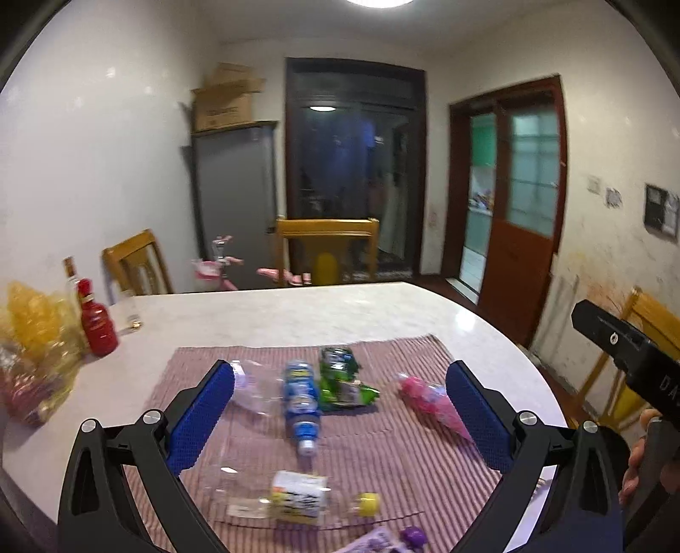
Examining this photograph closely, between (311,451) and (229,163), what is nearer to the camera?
(311,451)

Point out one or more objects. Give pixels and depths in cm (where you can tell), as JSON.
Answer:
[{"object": "pink bottle", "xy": [433, 403], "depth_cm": 35.6}, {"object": "yellow bag", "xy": [38, 340]}, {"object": "red bottle", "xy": [98, 327]}, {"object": "grey fridge", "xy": [238, 204], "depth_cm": 176.0}, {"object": "yellow cap", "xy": [368, 505], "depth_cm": 20.8}, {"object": "blue-labelled bottle", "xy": [301, 400], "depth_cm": 35.5}]

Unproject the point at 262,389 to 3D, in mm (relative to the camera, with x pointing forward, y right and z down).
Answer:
(396, -126, 168)

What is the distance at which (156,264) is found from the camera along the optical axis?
1.151m

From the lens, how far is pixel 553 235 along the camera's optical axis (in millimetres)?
1349

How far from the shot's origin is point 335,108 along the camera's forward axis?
2.305 meters

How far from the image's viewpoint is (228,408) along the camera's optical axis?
1.253ft

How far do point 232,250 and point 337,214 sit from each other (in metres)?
1.339

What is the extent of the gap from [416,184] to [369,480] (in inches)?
115.25

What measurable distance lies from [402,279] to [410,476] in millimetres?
2836

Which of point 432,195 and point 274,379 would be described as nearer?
point 274,379

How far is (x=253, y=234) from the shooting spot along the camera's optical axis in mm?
1864

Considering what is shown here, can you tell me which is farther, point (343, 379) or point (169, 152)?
point (169, 152)

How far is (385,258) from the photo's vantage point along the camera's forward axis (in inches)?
125.31

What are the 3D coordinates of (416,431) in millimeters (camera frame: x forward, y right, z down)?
(348, 119, 221)

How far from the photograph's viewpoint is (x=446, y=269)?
306.4 centimetres

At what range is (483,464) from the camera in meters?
0.272

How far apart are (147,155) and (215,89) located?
0.772 metres
